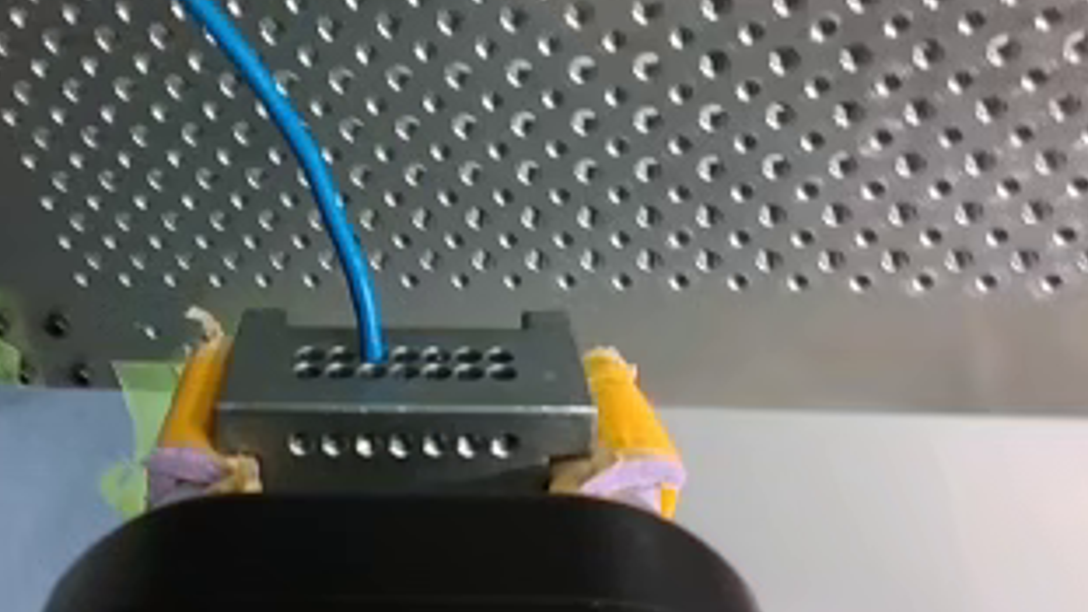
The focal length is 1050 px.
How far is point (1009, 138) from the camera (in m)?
0.325
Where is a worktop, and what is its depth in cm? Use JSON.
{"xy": [781, 40], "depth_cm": 31.9}
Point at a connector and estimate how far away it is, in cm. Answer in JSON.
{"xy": [393, 382], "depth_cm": 11.5}
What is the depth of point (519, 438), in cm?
11.3
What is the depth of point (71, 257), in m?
0.433
